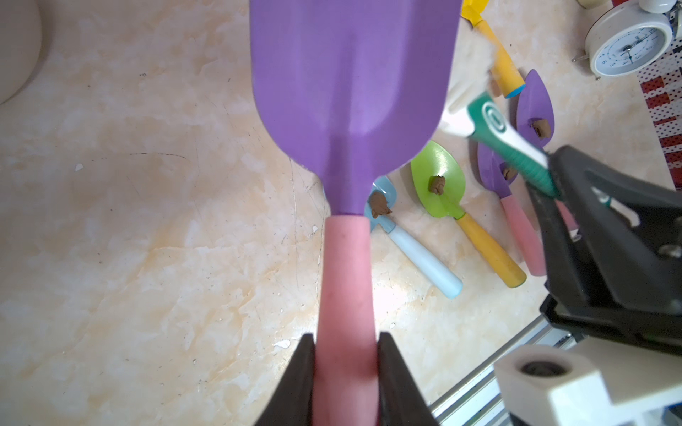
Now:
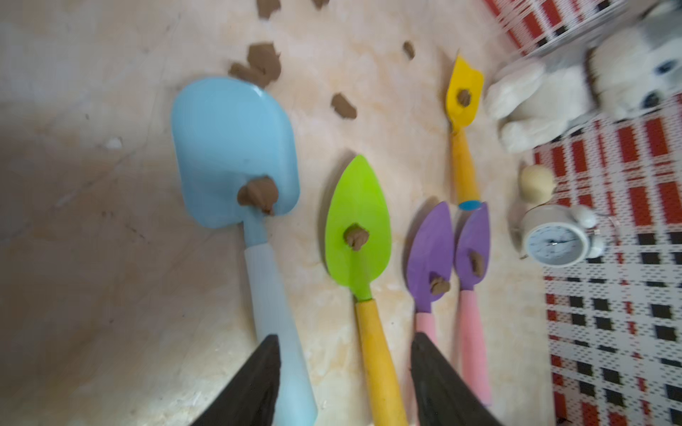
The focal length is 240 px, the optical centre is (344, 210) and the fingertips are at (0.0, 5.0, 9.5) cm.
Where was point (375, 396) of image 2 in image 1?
[490, 260]
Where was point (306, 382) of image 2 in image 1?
[448, 271]
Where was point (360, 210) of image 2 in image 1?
[432, 166]
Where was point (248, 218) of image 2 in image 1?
[381, 221]
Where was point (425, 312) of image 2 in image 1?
[506, 196]
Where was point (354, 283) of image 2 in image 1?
[449, 210]
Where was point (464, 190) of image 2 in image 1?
[505, 82]
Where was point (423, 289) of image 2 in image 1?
[499, 180]
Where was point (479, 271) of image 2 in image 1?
[545, 133]
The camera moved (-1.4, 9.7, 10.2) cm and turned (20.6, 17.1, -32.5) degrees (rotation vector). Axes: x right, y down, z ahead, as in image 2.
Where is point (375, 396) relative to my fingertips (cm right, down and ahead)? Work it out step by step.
Match in image 1: (490, 260)
Lens distortion: small, but non-square pixels can throw off triangulation
Estimated depth ≈ 17.5 cm
Right of the camera ≈ 2.2 cm
Down from the camera ≈ 12.7 cm
Offset = (right, down, depth) - fingertips = (2.2, 12.7, 17.5) - (0.0, 5.0, 9.5) = (2.2, 7.7, 8.0) cm
Between the fingers? no
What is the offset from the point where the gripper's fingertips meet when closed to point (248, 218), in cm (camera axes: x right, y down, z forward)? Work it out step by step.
Match in image 1: (381, 221)
Lens distortion: small
Without the rotation = (381, 221) rotated by (-20.6, -17.1, 32.5) degrees = (273, 308)
Disparity in y = 308 - 218 = 90 px
Pixels from centre = 308 - 210 = 98 px
Depth = (focal length × move down - pixels from centre × move ahead) / disparity = (240 × 9.7 - 98 × 10.2) / 90 = (2328 - 999.6) / 90 = 1328.4 / 90 = 14.8 cm
Right of the camera = (x - centre x) × depth / focal length = (248 - 344) × 14.8 / 240 = -5.9 cm
Down from the camera = (y - centre y) × depth / focal length = (218 - 210) × 14.8 / 240 = 0.5 cm
Offset = (right, down, depth) - fingertips = (-5.9, 0.5, 14.8) - (0.0, 5.0, 9.5) = (-5.9, -4.5, 5.3) cm
Between the fingers? no
